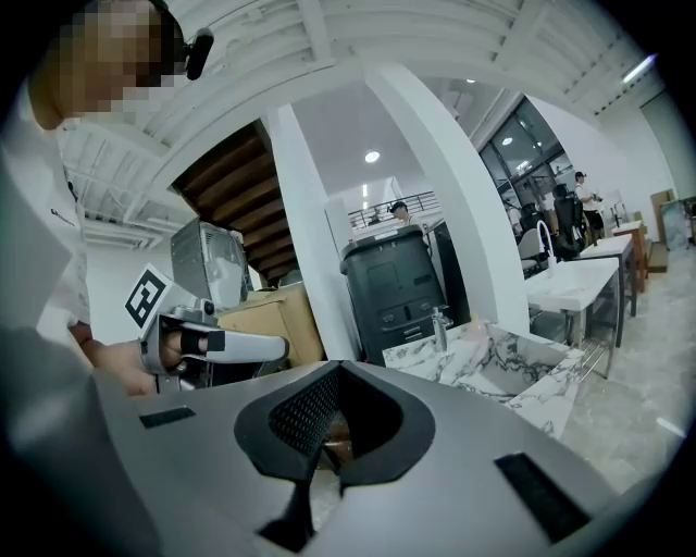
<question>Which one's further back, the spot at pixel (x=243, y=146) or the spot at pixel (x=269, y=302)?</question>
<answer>spot at pixel (x=243, y=146)</answer>
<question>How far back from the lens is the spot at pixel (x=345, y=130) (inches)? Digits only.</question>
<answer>110.8</answer>
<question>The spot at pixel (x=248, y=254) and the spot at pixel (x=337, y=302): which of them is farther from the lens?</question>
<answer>spot at pixel (x=248, y=254)</answer>
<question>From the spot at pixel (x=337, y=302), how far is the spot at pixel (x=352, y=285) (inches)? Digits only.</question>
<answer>8.4</answer>
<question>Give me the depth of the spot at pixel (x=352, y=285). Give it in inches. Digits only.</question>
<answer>39.6</answer>
